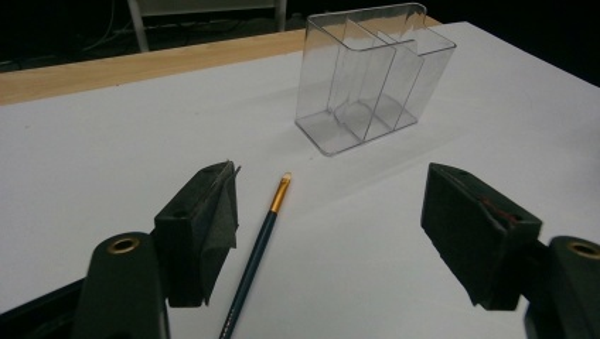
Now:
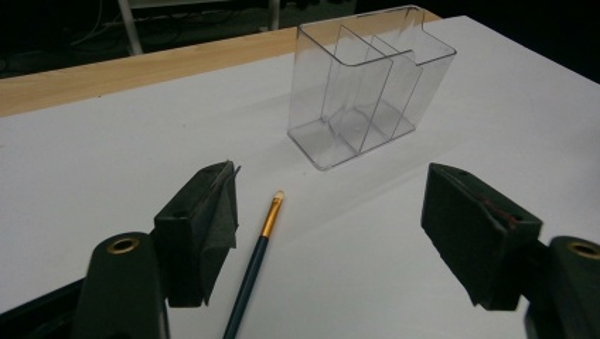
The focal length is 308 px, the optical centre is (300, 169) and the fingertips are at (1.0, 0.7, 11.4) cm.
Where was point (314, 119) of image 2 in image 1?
[321, 110]
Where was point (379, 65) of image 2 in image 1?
[384, 53]
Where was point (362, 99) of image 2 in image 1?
[366, 92]
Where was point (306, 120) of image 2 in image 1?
[313, 111]
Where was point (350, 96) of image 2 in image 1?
[354, 89]
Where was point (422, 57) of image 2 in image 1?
[423, 48]
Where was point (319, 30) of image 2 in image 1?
[327, 20]
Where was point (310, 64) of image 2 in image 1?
[318, 53]
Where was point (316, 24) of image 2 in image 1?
[324, 16]
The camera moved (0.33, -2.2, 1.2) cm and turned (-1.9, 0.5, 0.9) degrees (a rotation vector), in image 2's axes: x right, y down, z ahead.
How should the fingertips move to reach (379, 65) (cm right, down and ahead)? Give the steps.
Match in image 1: (384, 53)
Lens distortion: small
Corrected for the turn = (384, 53) rotated by (1.9, -0.5, -0.9) degrees = (380, 40)
Parallax in y = 40 - 65 = -25 px
Pixels from centre = 40 - 169 = -129 px
Depth = (focal length · move down - pixels from centre · move ahead) / parallax = (308 · (-2.2) - (-129) · 1.2) / (-25) = (-677.6 - (-154.8)) / (-25) = -522.8 / (-25) = 20.9 cm
Right of the camera = (x - centre x) · depth / focal length = (379 - 300) · 20.9 / 308 = 5.4 cm
Down from the camera = (y - centre y) · depth / focal length = (65 - 169) · 20.9 / 308 = -7.1 cm
Offset = (right, down, depth) - fingertips = (5.4, -7.1, 20.9) - (1.0, 0.7, 11.4) = (4.4, -7.8, 9.5) cm
Would the fingertips close on that exact spot? no
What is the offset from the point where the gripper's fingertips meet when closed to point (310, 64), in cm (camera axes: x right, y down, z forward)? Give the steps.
Match in image 1: (318, 53)
Lens distortion: small
Corrected for the turn = (318, 53) rotated by (1.9, -0.5, -0.9) degrees = (314, 41)
Parallax in y = 41 - 64 = -23 px
Pixels from centre = 41 - 169 = -128 px
Depth = (focal length · move down - pixels from centre · move ahead) / parallax = (308 · (-2.2) - (-128) · 1.2) / (-23) = (-677.6 - (-153.6)) / (-23) = -524 / (-23) = 22.8 cm
Right of the camera = (x - centre x) · depth / focal length = (310 - 300) · 22.8 / 308 = 0.7 cm
Down from the camera = (y - centre y) · depth / focal length = (64 - 169) · 22.8 / 308 = -7.8 cm
Offset = (right, down, depth) - fingertips = (0.7, -7.8, 22.8) - (1.0, 0.7, 11.4) = (-0.3, -8.5, 11.4) cm
Would the fingertips close on that exact spot? no
